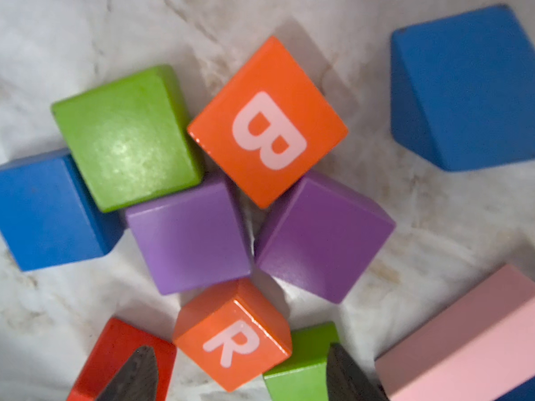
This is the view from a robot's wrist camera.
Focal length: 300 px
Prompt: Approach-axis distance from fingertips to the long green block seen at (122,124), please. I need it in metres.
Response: About 0.011 m.

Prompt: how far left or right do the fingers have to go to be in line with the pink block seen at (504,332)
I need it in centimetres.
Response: 8.3 cm to the right.

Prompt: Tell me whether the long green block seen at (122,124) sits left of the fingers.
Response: yes

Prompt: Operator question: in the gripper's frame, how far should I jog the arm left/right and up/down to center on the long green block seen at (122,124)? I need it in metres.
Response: 0.029 m to the left; 0.068 m up.

